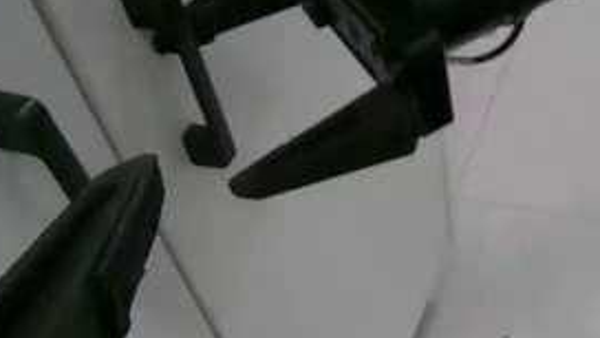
Find the real distance, not the image one, between the point at (470, 255) and the point at (378, 244). Answer in centimetres. A rough figure will do.
35 cm
At what distance from the camera does the point at (512, 85) appear, in centimetres? A rough figure will do.
119 cm
Could you check which is nearer to the camera, the point at (459, 164) or the point at (429, 34)?
the point at (429, 34)
So how far is the point at (166, 14) from the point at (459, 164), in centimetres? A rough figure will do.
83 cm
Camera-to-point at (378, 244) range, in centimetres? A rough figure will do.
68 cm
